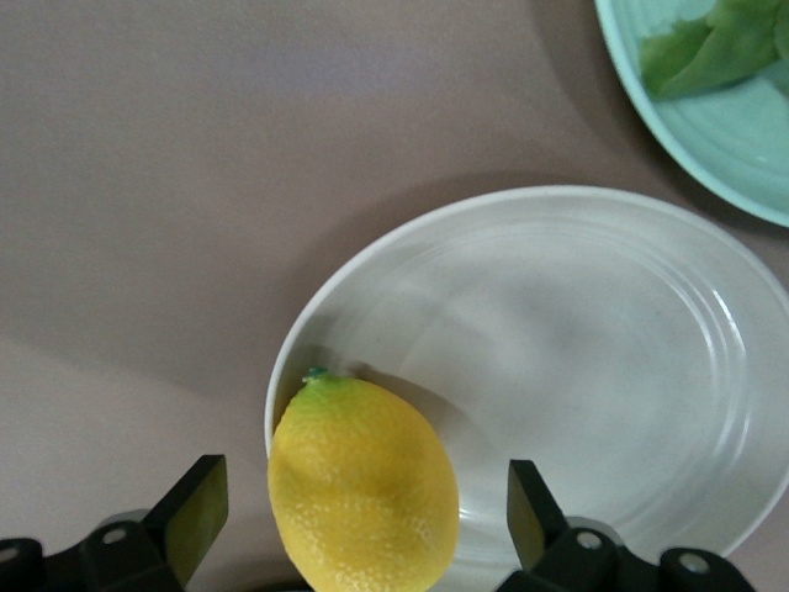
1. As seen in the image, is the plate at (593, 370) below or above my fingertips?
Above
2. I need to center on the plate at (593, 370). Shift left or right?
Right
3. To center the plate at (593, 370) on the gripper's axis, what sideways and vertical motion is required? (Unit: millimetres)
Right: 86 mm, up: 33 mm
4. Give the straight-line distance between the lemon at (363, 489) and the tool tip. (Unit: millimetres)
About 20 mm
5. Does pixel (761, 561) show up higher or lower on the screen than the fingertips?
Lower
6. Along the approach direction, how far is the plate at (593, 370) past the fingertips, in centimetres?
About 2.5 cm
